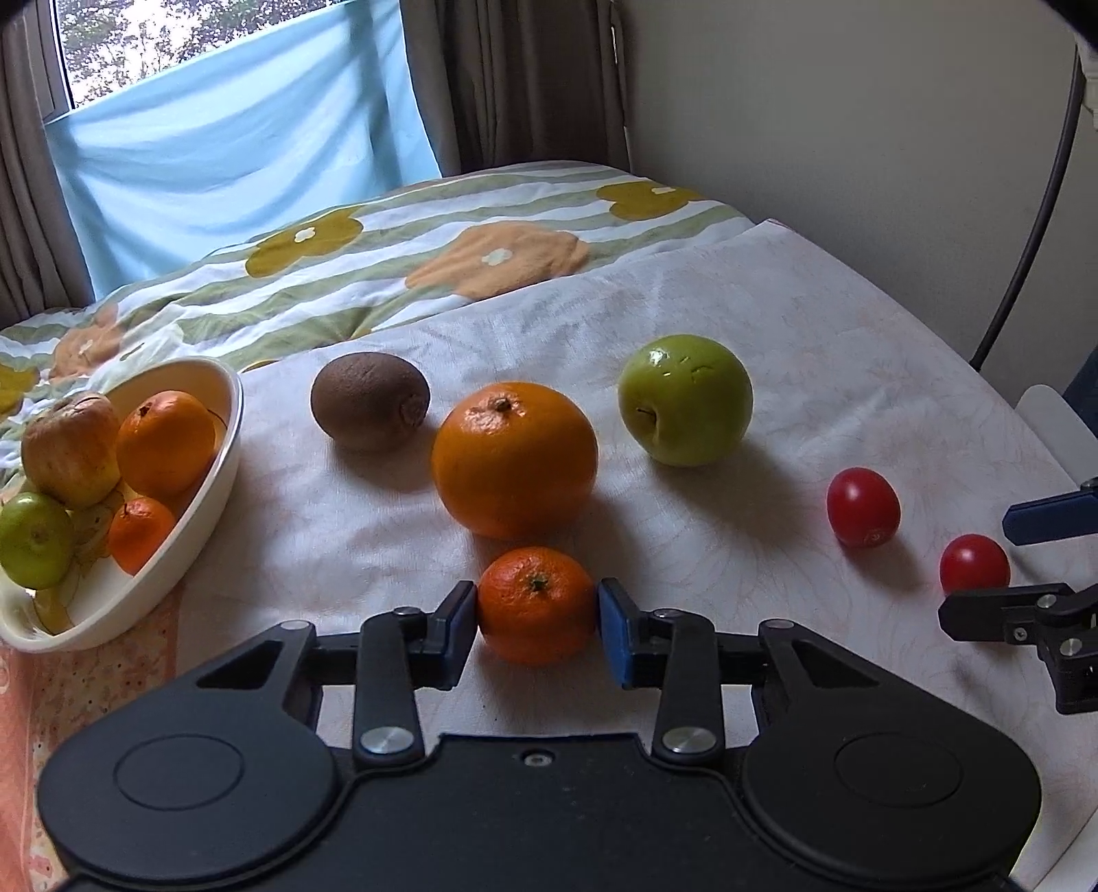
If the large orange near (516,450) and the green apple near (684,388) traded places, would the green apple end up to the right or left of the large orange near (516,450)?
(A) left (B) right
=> (A) left
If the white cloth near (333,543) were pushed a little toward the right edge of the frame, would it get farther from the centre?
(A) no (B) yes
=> (A) no
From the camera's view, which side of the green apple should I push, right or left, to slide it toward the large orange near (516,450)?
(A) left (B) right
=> (B) right
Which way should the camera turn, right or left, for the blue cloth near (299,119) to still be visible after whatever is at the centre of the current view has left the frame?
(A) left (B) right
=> (A) left
